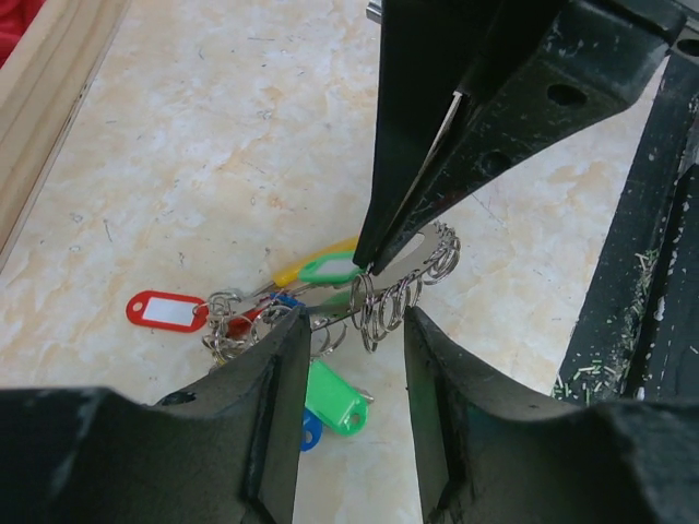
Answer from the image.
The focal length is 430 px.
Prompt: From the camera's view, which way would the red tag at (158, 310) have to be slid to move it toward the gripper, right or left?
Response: Right

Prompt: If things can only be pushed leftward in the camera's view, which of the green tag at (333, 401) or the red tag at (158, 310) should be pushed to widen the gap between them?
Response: The red tag

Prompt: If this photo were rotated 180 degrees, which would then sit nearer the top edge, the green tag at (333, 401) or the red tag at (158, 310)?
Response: The green tag

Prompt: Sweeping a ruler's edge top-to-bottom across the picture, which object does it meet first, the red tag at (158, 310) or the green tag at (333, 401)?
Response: The red tag

